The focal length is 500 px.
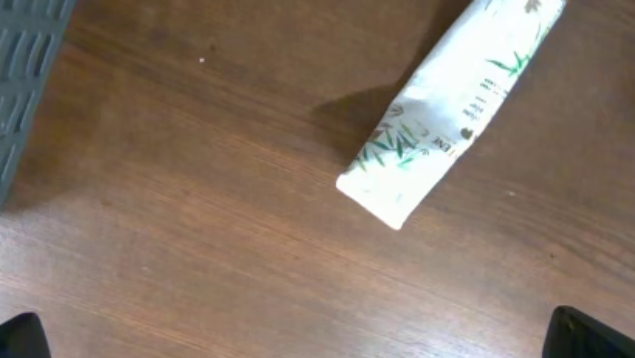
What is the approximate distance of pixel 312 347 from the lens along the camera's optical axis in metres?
0.393

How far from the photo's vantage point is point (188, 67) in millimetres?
348

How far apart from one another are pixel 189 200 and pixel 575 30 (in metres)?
0.303

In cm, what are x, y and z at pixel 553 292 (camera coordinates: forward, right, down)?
(39.7, 18.2, 8.7)

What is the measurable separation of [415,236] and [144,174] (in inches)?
8.06

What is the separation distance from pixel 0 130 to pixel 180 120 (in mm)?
112

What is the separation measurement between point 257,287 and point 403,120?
164mm

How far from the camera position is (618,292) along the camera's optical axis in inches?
15.78

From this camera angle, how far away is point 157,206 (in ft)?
1.195

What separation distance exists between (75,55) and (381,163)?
224mm

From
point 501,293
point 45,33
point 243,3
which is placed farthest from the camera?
point 501,293

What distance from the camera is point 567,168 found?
379 millimetres

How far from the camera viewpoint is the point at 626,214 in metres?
0.389

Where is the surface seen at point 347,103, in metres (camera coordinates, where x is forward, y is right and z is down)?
(0.359, 0.021, -0.054)

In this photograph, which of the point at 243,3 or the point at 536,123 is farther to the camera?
the point at 536,123

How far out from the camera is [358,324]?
39.2cm

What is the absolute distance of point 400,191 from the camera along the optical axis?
1.106 feet

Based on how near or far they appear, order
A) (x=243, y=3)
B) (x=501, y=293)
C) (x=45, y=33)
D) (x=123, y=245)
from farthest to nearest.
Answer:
1. (x=501, y=293)
2. (x=123, y=245)
3. (x=243, y=3)
4. (x=45, y=33)

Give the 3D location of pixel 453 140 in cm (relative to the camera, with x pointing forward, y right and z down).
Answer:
(32.8, 8.7, -2.5)

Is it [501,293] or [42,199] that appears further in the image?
[501,293]

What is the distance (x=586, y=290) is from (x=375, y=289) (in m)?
0.165

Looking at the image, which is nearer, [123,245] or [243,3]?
[243,3]

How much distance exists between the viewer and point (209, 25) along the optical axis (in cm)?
34.3
